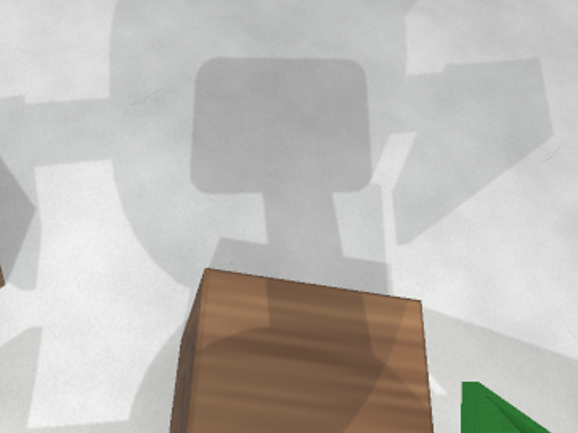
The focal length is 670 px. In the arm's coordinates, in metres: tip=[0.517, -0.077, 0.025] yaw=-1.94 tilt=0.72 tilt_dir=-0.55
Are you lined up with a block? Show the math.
Block: pixel (301, 412)
Going straight down, the gripper lands at: (212, 421)
Offset right in the image ≈ 0.019 m
Offset up in the image ≈ 0.002 m
Image right, in the arm's axes = (cos(yaw), sin(yaw)) = (cos(-1.94), sin(-1.94)) = (-0.361, -0.933)
Image up, in the arm's axes = (-sin(yaw), cos(yaw)) = (0.933, -0.361)
Move = offset right × image right + offset up × image up = 0.019 × (-0.361, -0.933) + 0.002 × (0.933, -0.361) = (-0.005, -0.018) m
Goal = tip + move = (0.517, -0.077) + (-0.005, -0.018) = (0.512, -0.095) m
Length of the move = √((-0.005)² + (-0.018)²) = 0.019 m
Lined up (within 0.02 m)? 0.019 < 0.02, so yes
